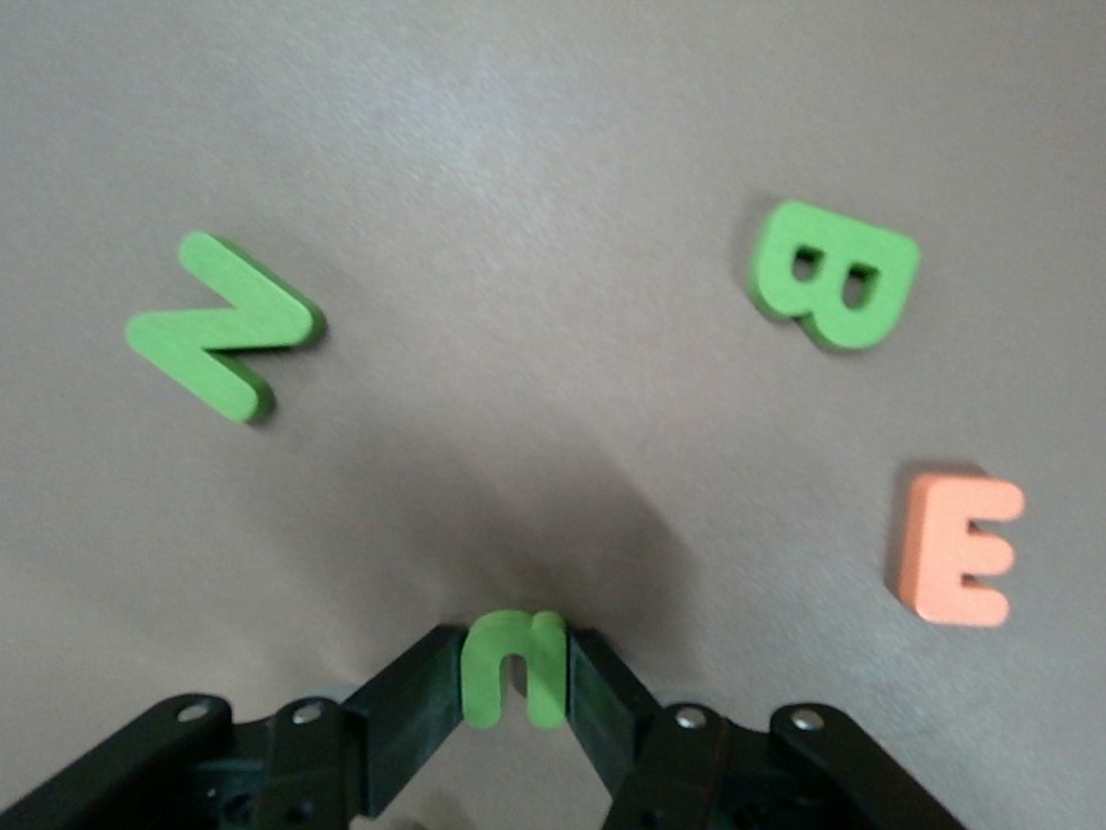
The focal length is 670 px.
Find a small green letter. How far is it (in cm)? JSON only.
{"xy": [842, 249], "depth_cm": 13.6}
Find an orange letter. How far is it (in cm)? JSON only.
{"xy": [951, 552], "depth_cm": 14.2}
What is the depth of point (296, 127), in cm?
14.1
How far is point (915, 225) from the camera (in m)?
0.143
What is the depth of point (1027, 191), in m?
0.142
